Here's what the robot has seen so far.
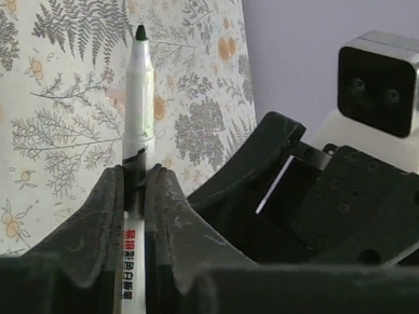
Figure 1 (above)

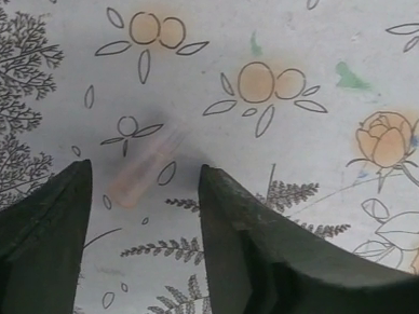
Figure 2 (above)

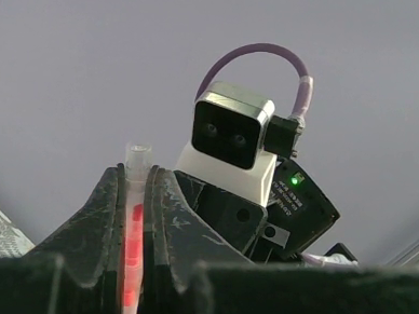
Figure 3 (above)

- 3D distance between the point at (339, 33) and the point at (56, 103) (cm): 48
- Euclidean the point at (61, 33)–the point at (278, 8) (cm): 36
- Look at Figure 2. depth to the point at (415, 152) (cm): 15
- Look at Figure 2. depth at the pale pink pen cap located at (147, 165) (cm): 15
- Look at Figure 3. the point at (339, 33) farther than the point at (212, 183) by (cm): 47
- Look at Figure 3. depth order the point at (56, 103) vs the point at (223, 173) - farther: point at (56, 103)
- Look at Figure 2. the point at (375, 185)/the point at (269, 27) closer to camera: point at (269, 27)
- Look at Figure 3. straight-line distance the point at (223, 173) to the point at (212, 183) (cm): 1
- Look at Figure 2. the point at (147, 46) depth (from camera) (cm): 13
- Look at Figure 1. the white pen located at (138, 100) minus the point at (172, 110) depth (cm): -45
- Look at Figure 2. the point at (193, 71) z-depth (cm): 14
